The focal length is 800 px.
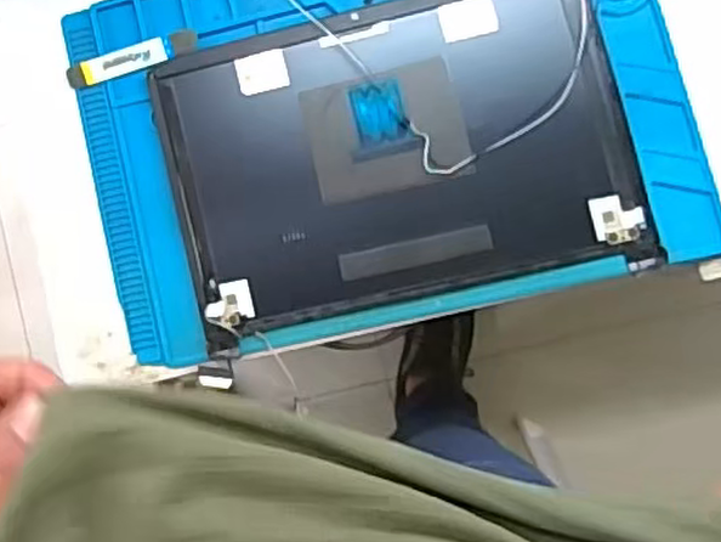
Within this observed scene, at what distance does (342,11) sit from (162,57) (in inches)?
6.22

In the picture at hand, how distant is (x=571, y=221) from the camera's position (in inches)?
26.69

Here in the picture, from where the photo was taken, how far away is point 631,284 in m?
1.42

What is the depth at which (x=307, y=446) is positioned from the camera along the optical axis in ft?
1.19

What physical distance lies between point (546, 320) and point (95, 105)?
95.4cm

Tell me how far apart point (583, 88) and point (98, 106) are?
396 mm

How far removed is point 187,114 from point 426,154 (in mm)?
199

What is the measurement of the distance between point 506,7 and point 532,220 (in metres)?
0.17

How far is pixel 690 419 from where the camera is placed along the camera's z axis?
4.755ft

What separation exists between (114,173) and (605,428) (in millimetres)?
1031

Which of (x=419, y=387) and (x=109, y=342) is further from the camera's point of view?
(x=419, y=387)

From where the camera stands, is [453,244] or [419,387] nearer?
[453,244]

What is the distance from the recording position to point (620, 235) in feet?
2.23

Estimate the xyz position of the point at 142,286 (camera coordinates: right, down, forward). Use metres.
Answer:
(-0.185, 0.014, 0.668)

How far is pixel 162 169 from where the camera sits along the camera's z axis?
0.65 meters

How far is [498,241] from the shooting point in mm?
675

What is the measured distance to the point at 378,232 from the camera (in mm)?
669

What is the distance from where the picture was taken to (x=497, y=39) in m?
0.66

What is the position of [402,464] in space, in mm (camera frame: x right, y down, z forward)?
(15, 82, 373)

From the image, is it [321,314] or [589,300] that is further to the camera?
[589,300]

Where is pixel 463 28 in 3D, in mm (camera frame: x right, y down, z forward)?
(82, -198, 657)
